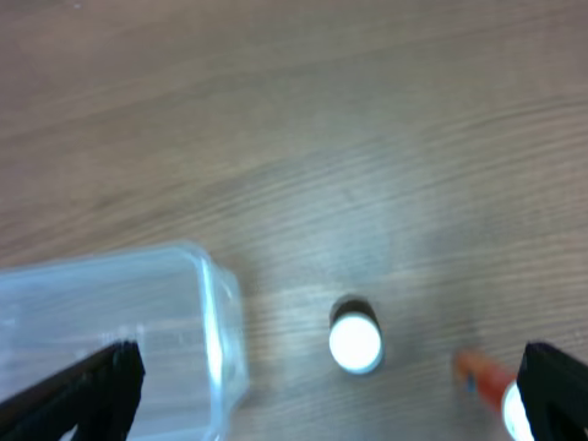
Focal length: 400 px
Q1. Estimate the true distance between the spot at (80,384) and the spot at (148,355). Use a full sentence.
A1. The Euclidean distance from the spot at (80,384) to the spot at (148,355) measures 306 millimeters.

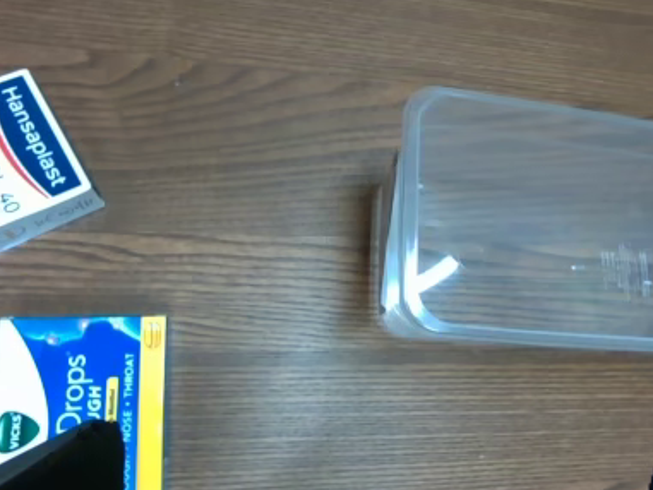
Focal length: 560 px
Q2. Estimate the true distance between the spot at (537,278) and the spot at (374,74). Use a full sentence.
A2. The Euclidean distance from the spot at (537,278) to the spot at (374,74) measures 187 millimeters.

